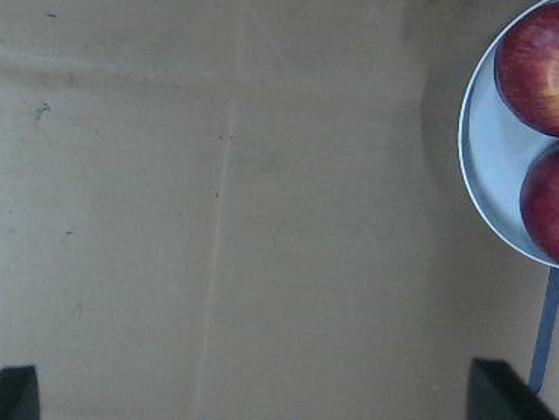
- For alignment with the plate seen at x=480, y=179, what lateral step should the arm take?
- Roughly 17.3 cm right for the plate seen at x=480, y=179.
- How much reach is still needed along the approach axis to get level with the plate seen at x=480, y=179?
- 30.0 cm in the pointing direction.
